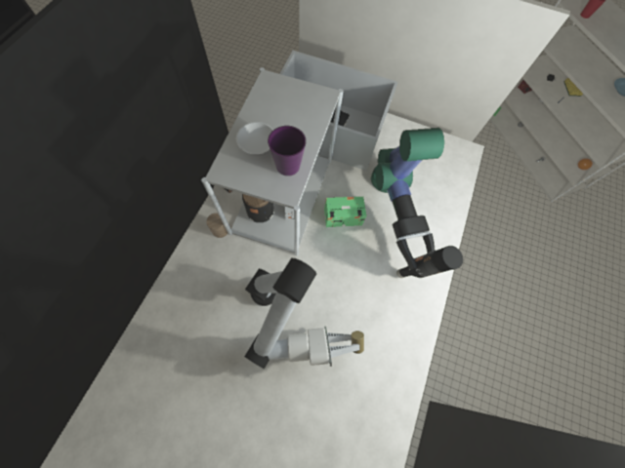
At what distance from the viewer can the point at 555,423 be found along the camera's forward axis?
162.5cm

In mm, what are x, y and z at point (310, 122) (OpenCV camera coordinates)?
(-6, -283, 831)

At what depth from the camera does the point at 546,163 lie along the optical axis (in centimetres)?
221.1

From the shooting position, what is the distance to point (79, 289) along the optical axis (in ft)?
3.951

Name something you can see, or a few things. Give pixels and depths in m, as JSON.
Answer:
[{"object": "box", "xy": [345, 212], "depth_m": 1.014}, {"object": "bowl", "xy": [254, 137], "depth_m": 0.800}, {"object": "cylinder", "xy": [216, 225], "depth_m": 0.981}, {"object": "bottle", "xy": [434, 262], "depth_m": 0.821}]

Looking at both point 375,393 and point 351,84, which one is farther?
point 351,84

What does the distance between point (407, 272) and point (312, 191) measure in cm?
41.0

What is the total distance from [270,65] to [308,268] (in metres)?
2.297

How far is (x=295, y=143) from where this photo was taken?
744 millimetres

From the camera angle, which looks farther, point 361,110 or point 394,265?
point 361,110

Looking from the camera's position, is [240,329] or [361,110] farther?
[361,110]

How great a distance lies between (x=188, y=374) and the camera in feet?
2.915

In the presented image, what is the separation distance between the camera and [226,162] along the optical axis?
2.541 ft

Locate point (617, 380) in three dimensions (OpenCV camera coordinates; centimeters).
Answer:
(159.6, 76.8, 171.6)

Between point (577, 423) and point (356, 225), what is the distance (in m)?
1.618

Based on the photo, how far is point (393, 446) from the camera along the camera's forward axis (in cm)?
84.6

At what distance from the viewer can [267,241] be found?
103.4 centimetres

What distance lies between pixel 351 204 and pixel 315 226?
138mm
